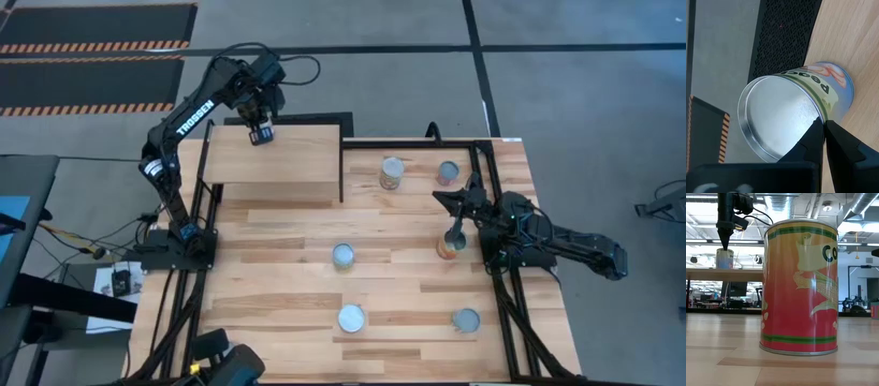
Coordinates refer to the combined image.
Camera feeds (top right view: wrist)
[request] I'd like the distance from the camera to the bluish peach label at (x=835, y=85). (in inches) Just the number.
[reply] 5.5
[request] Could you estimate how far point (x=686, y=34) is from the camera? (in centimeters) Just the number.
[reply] 167.3
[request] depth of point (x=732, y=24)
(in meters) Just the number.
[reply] 1.377
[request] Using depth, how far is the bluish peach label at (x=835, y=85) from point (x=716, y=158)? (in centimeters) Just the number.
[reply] 205.3
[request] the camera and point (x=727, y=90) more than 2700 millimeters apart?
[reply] no
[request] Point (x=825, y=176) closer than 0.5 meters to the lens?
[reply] yes
